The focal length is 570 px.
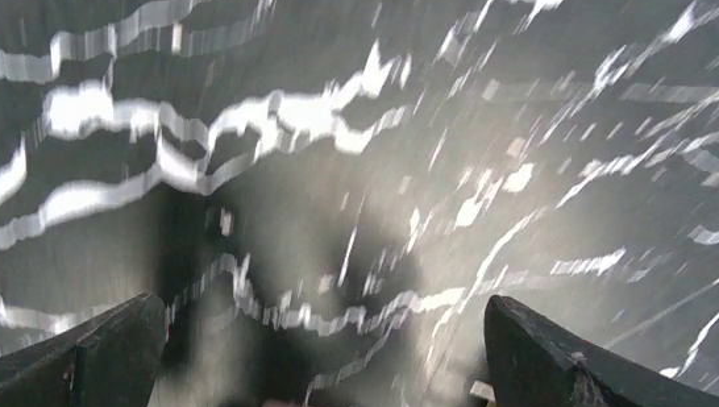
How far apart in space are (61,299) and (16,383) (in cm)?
10.4

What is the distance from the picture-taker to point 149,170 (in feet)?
0.597

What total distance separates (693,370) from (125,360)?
202 millimetres

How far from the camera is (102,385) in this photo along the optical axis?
0.109 metres

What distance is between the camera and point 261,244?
0.187 meters

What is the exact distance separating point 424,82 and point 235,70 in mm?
63

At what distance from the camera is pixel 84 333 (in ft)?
0.358

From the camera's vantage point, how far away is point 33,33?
0.177 metres

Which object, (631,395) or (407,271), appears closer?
(631,395)

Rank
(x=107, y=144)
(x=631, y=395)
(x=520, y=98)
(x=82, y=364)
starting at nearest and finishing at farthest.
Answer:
1. (x=631, y=395)
2. (x=82, y=364)
3. (x=107, y=144)
4. (x=520, y=98)

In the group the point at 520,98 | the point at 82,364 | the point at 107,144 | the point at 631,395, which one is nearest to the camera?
the point at 631,395

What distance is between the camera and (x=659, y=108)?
211mm

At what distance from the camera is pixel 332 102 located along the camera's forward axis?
0.629 feet

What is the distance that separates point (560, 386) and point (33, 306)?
0.159 metres

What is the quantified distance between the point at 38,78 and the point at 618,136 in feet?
0.642

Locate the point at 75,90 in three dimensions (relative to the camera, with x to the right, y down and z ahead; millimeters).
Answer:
(-89, -35, 179)

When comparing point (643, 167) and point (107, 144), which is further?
point (643, 167)

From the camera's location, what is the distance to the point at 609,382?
85mm

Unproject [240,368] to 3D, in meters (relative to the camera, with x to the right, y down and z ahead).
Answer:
(-0.040, 0.055, 0.186)

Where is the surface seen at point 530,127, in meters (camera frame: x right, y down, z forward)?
(0.060, -0.026, 0.203)

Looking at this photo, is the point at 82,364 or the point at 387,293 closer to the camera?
the point at 82,364

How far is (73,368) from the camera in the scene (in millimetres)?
98

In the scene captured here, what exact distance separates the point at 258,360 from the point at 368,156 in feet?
0.254
